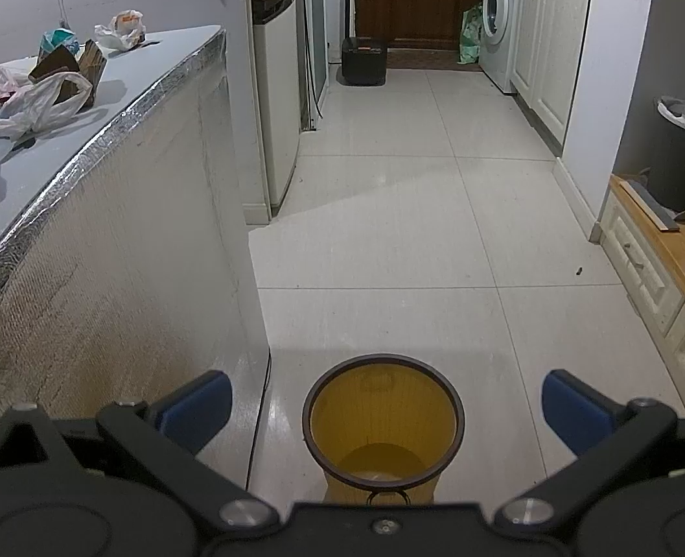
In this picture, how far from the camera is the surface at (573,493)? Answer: Looks like 5.9 centimeters.
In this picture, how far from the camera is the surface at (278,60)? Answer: Looks like 144.8 centimeters.
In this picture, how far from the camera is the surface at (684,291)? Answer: Looks like 94.1 centimeters.
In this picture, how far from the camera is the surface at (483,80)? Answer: Looks like 271.4 centimeters.
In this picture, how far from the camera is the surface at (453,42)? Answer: Looks like 306.7 centimeters.
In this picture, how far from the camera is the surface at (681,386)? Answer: Looks like 96.4 centimeters.
